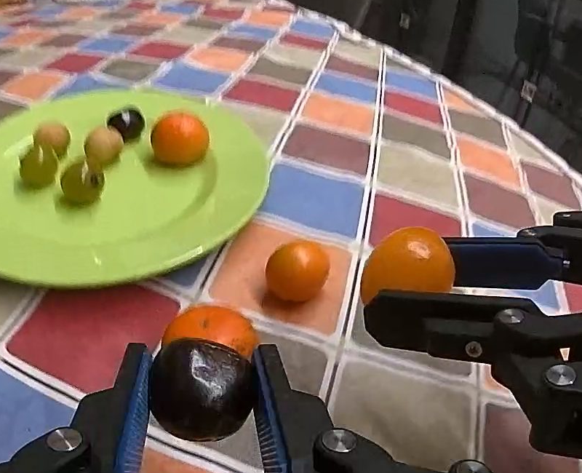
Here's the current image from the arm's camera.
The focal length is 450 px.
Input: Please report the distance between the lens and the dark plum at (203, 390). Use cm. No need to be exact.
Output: The depth is 10cm.
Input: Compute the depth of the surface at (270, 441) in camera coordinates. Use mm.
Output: That's 87mm.
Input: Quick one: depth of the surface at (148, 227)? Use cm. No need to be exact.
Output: I'd say 25cm.
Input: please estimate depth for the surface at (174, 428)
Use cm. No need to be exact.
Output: Roughly 10cm.
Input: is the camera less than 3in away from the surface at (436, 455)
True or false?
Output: False
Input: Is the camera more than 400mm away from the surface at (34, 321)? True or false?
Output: False
